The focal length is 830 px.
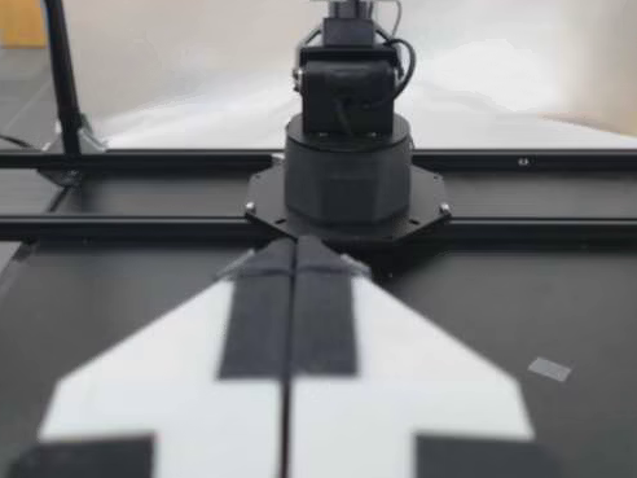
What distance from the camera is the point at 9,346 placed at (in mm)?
663

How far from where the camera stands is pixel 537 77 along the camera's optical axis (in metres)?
1.085

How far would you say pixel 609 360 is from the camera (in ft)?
2.124

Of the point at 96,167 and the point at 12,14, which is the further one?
the point at 12,14

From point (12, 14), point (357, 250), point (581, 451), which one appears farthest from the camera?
point (12, 14)

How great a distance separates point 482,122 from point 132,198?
1.567ft

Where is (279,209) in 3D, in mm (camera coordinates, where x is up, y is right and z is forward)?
(29, -39, 817)

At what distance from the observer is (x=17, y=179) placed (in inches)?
40.25

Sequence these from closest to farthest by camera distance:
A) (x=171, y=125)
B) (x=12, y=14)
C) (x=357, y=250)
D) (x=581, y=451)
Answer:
(x=581, y=451), (x=357, y=250), (x=171, y=125), (x=12, y=14)

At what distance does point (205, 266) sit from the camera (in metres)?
0.783

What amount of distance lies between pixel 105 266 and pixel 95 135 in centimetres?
29.3

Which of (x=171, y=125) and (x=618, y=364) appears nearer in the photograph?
(x=618, y=364)

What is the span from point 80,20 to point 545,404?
692 mm

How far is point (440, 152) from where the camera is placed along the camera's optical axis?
38.29 inches

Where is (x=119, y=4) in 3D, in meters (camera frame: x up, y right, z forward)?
(0.276, -0.234, 0.972)

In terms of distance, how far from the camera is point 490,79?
109.8 centimetres

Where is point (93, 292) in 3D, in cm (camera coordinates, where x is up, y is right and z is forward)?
(-4.8, -20.4, 74.2)

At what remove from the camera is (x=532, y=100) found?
1.096m

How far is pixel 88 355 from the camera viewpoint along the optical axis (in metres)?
0.651

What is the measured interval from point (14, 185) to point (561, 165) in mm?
661

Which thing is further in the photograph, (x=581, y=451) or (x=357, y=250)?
(x=357, y=250)

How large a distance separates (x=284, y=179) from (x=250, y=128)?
10.20 inches
